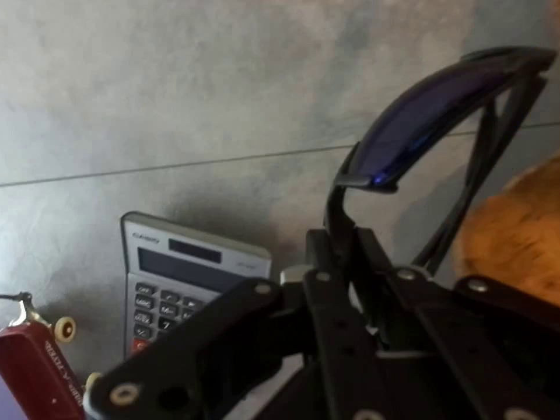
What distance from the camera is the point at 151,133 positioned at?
279 millimetres

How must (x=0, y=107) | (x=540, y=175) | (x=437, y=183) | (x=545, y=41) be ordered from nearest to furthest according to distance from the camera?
(x=540, y=175) < (x=545, y=41) < (x=437, y=183) < (x=0, y=107)

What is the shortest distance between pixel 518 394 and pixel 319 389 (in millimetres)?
35

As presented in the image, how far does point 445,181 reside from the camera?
10.06 inches

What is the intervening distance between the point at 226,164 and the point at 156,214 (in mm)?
67

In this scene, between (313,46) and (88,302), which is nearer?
(313,46)

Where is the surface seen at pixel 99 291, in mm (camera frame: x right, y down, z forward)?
(-144, 65, 335)

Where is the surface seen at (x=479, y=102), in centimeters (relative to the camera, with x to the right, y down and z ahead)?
(6.1, -3.3, 13.5)

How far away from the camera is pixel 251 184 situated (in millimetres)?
279

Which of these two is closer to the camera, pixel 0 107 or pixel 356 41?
pixel 356 41

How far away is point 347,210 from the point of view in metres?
0.27

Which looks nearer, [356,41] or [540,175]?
[540,175]

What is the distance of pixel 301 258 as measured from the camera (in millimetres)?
291

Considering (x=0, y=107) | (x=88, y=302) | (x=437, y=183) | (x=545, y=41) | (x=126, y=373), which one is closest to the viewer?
(x=126, y=373)

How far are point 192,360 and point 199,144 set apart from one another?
7.96 inches

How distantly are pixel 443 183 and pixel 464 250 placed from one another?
55 millimetres

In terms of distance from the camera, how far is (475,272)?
216mm

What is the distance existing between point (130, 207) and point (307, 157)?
133mm

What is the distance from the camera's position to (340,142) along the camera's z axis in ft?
0.85

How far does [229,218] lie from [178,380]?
0.21 m

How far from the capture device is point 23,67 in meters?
0.28

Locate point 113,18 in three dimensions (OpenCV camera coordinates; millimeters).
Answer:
(-102, -117, 258)

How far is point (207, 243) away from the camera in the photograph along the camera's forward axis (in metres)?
0.27
